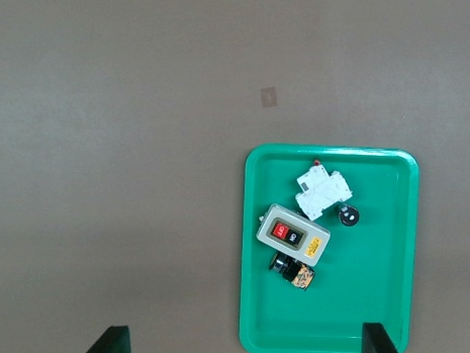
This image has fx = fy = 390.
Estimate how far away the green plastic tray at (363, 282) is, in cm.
59.6
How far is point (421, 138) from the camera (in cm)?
61.3
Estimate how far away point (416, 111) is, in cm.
61.0
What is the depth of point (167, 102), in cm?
60.7
